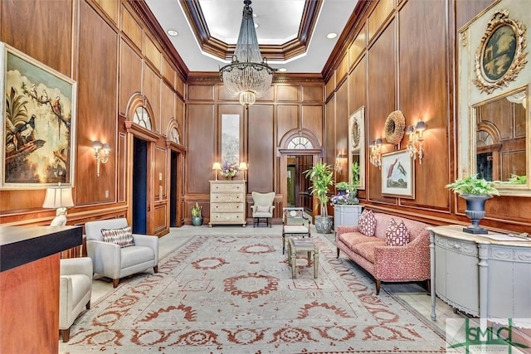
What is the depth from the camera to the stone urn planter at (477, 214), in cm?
246.1
